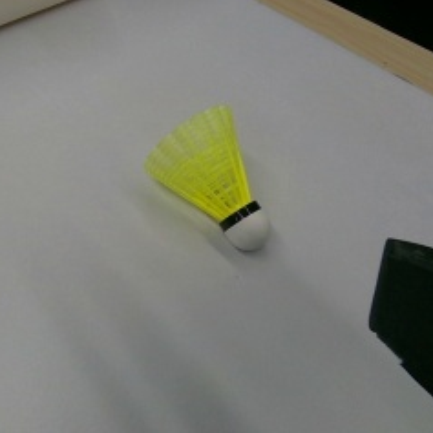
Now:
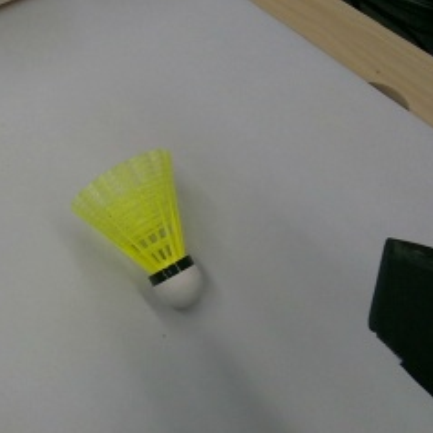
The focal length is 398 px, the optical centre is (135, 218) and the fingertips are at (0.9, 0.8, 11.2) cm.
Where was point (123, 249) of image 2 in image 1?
[195, 199]
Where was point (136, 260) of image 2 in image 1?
[206, 208]
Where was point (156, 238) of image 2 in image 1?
[228, 183]
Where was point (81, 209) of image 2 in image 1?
[157, 161]
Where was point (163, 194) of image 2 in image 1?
[231, 144]
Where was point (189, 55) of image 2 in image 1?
[220, 47]
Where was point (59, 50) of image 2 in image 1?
[103, 45]
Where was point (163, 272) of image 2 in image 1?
[234, 216]
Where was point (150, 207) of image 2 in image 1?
[224, 153]
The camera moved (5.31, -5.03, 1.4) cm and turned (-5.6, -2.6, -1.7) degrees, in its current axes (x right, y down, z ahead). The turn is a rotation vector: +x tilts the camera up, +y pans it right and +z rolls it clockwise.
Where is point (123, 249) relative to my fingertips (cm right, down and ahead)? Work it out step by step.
Match in image 1: (195, 199)
Lens distortion: small
Without the rotation = (195, 199) rotated by (5.6, 2.6, 1.7) degrees = (215, 161)
Shift in x = 215 - 123 = 92 px
Pixels from centre = 215 - 135 = 80 px
Depth = (focal length * move right - pixels from centre * move ahead) / shift = (398 * 5.31 - 80 * 1.4) / 92 = (2113.38 - 112) / 92 = 2001.38 / 92 = 21.8 cm
Right of the camera = (x - centre x) * depth / focal length = (123 - 135) * 21.8 / 398 = -0.7 cm
Down from the camera = (y - centre y) * depth / focal length = (249 - 218) * 21.8 / 398 = 1.7 cm
From the fingertips = (right, down, depth) - fingertips = (-0.7, 1.7, 21.8) - (0.9, 0.8, 11.2) = (-1.6, 0.9, 10.6) cm
Between the fingers? no
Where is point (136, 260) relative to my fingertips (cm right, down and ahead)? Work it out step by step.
Match in image 1: (206, 208)
Lens distortion: small
Without the rotation = (206, 208) rotated by (5.6, 2.6, 1.7) degrees = (226, 171)
Shift in x = 226 - 136 = 90 px
Pixels from centre = 226 - 135 = 91 px
Depth = (focal length * move right - pixels from centre * move ahead) / shift = (398 * 5.31 - 91 * 1.4) / 90 = (2113.38 - 127.4) / 90 = 1985.98 / 90 = 22.1 cm
Right of the camera = (x - centre x) * depth / focal length = (136 - 135) * 22.1 / 398 = 0.1 cm
Down from the camera = (y - centre y) * depth / focal length = (260 - 218) * 22.1 / 398 = 2.3 cm
From the fingertips = (right, down, depth) - fingertips = (0.1, 2.3, 22.1) - (0.9, 0.8, 11.2) = (-0.8, 1.5, 10.9) cm
Between the fingers? no
